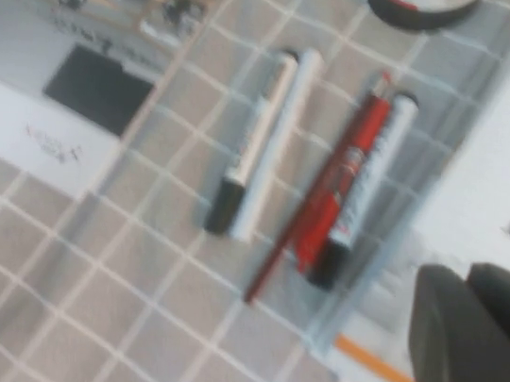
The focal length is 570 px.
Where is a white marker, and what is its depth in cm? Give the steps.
Location: (237, 176)
Edges: (214, 233), (290, 54)
Size in the image = √((290 - 214)² + (233 - 54)²) = 194 px
Real size ≈ 13.8 cm
Distance from the camera = focal length · real size / size in the image = 570 · 13.8 / 194 = 40.5 cm
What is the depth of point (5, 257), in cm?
39.3
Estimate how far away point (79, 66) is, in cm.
43.3
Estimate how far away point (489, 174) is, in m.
0.33
